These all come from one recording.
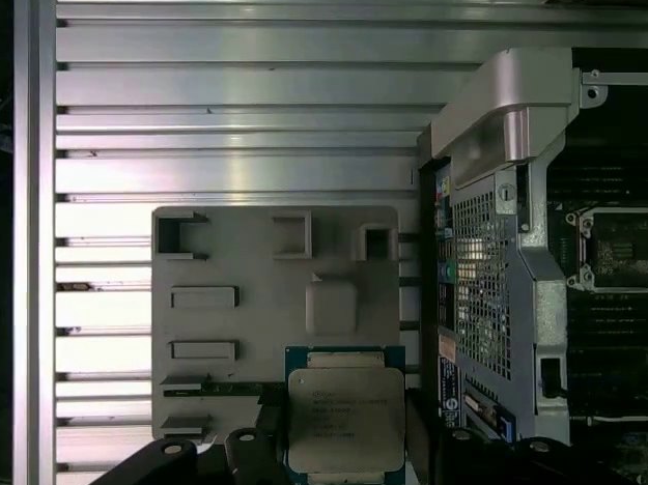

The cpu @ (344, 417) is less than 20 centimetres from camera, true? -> Yes.
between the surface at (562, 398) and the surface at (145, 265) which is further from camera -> The surface at (145, 265).
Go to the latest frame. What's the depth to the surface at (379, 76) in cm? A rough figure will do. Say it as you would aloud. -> Thirty-eight centimetres.
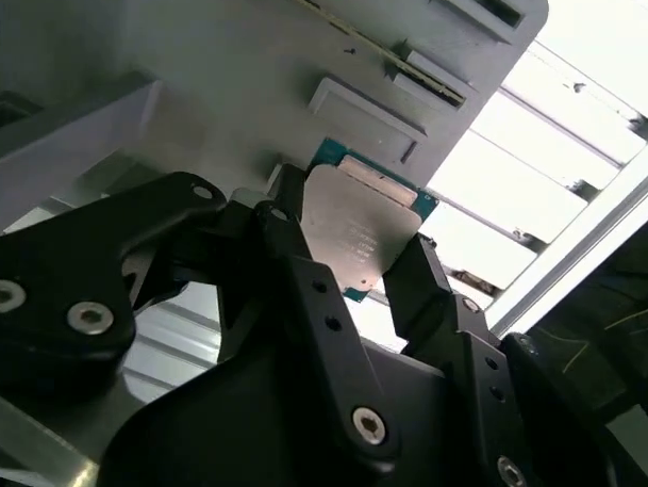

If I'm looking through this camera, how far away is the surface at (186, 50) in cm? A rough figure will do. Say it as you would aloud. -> Nineteen centimetres.
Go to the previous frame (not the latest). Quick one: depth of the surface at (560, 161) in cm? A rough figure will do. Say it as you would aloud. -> Thirty-six centimetres.
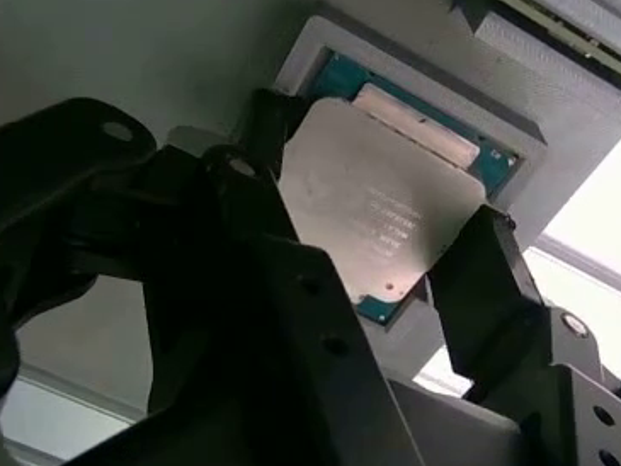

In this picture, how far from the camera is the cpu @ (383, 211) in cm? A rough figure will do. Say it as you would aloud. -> Fifteen centimetres.
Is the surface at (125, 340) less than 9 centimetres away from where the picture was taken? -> No.
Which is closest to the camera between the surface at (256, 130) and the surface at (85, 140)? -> The surface at (85, 140).
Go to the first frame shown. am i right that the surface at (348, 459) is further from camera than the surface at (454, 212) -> No.
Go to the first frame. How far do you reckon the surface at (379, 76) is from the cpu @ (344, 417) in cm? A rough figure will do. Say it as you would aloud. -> Thirty-two centimetres.
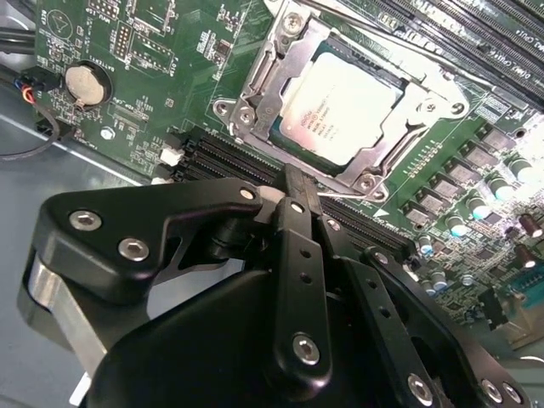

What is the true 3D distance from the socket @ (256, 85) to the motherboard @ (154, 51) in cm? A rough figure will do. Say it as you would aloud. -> Five centimetres.
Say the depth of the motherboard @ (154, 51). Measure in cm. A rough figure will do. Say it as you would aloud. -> Sixteen centimetres.
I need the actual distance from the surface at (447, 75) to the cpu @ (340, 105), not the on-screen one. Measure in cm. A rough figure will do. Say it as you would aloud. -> Five centimetres.
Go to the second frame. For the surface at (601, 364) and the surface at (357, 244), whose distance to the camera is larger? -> The surface at (601, 364).
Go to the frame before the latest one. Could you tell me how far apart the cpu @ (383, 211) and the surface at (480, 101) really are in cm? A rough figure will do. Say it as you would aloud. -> Three centimetres.
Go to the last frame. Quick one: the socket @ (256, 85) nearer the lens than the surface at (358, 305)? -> No.
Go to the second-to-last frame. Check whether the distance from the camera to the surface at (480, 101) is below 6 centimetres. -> No.
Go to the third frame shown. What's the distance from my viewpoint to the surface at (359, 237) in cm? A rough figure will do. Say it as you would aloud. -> Fifteen centimetres.
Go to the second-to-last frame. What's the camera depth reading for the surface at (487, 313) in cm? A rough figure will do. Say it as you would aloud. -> Thirteen centimetres.
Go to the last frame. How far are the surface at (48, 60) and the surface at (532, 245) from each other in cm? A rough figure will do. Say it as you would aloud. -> Twenty-eight centimetres.
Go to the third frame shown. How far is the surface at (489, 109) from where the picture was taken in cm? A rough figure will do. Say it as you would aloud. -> Fourteen centimetres.
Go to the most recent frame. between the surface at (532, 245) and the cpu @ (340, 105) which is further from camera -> The surface at (532, 245).
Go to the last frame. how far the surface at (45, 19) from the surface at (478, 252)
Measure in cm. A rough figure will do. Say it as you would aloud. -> Twenty-six centimetres.
